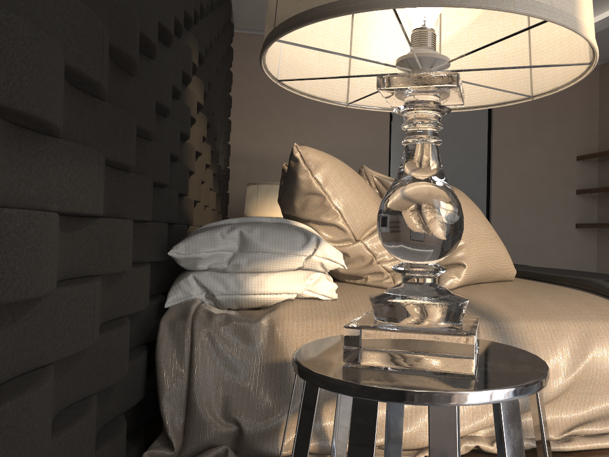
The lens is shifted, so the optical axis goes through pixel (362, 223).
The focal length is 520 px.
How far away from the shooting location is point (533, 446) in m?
1.25

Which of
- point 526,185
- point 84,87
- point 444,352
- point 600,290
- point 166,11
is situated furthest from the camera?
point 526,185

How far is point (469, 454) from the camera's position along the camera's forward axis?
125 cm

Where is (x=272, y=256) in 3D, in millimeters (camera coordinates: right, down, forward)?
(-237, 89, 1385)

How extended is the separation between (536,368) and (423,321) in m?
0.17

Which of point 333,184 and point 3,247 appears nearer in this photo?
point 3,247

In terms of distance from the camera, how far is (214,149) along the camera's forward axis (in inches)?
120

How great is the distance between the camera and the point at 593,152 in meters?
5.11

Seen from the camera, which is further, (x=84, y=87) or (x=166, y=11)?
(x=166, y=11)

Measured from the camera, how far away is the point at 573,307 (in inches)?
59.6

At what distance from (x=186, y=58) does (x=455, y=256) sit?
42.9 inches

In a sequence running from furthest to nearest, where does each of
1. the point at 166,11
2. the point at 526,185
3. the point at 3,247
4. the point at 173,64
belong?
the point at 526,185 > the point at 173,64 > the point at 166,11 > the point at 3,247

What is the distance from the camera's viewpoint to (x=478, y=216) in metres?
1.82

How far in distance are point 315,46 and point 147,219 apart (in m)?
0.57

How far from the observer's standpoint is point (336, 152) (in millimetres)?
4655

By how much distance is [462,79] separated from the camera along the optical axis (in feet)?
3.16

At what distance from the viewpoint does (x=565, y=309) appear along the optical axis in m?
1.49

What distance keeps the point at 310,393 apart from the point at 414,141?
0.37 meters

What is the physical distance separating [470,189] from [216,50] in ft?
9.19

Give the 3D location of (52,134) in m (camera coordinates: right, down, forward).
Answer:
(-0.40, -0.11, 0.67)

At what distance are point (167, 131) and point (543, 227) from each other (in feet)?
13.8

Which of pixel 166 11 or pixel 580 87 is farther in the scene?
pixel 580 87

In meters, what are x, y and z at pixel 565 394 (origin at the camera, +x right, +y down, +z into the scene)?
(0.52, 0.44, 1.35)
